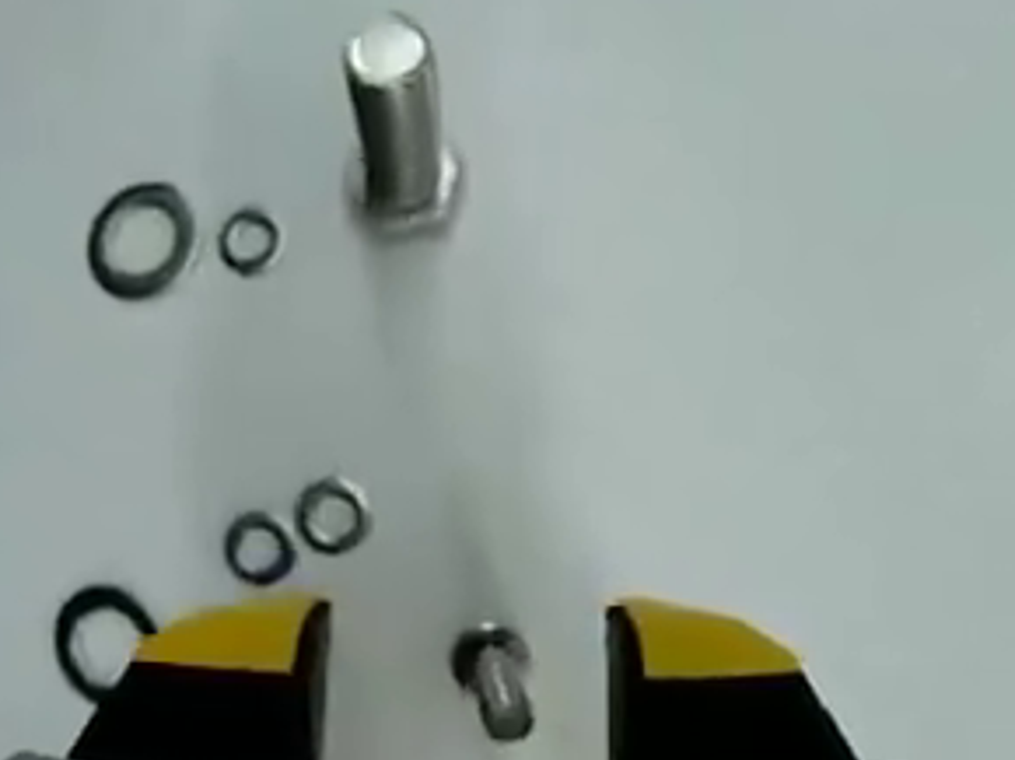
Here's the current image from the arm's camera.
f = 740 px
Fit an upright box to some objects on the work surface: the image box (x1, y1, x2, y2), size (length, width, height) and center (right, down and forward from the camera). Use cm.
large silver bolt: [343, 14, 462, 231], [2.9, 2.3, 6.7], [-2.5, -5.5, 16.8] cm

